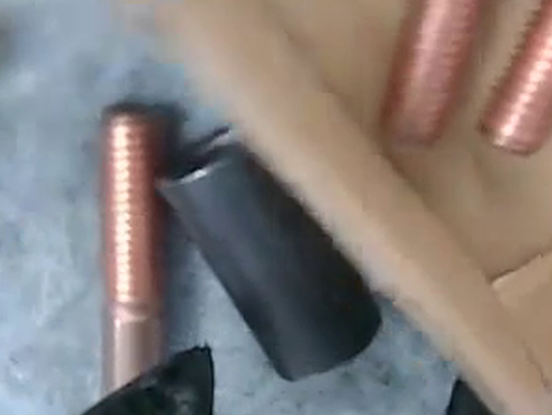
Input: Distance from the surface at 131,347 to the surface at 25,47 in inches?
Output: approx. 1.9in
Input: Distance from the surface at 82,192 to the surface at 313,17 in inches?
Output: approx. 1.7in
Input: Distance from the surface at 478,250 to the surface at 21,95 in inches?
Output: approx. 2.9in
